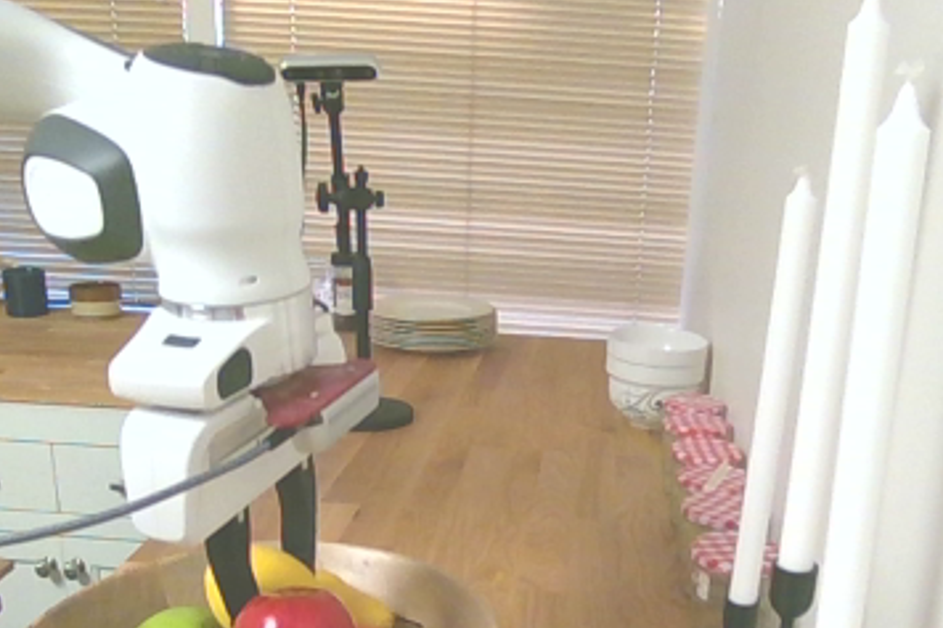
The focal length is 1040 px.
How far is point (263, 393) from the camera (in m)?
0.612
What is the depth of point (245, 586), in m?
0.651
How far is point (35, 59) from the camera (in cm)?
70.9
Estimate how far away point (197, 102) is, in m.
0.533
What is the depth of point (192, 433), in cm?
55.4
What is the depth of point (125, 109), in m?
0.558
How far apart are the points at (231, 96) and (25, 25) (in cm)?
26.8
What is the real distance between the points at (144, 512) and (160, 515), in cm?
1.1
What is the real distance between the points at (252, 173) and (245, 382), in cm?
11.3
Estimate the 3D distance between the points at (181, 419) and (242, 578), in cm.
13.4
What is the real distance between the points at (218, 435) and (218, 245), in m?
0.107
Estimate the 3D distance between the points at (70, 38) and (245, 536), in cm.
37.0
